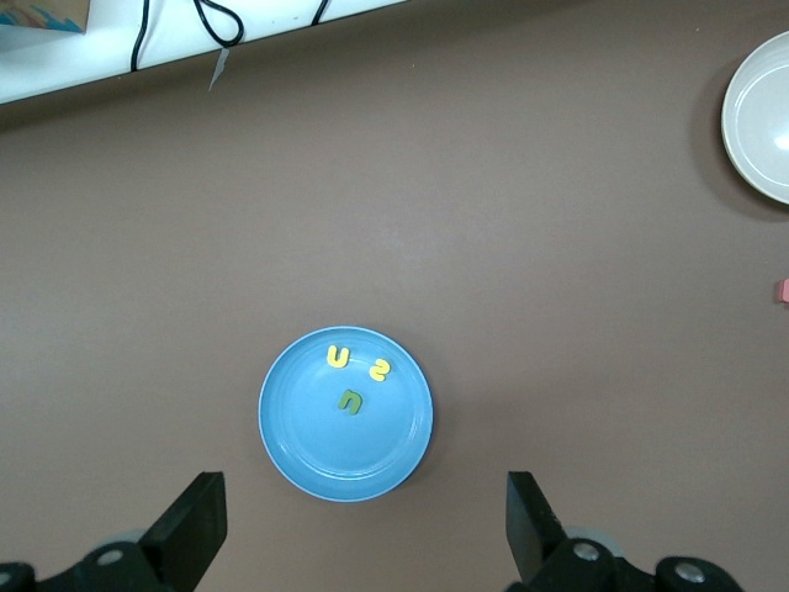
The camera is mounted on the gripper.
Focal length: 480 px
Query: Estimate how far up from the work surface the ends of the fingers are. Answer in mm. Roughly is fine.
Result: around 394 millimetres
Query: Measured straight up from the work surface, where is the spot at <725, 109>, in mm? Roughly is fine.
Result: around 16 millimetres
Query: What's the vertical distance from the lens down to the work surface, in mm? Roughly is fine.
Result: around 558 millimetres
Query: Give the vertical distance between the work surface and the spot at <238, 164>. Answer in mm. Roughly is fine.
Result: around 0 millimetres
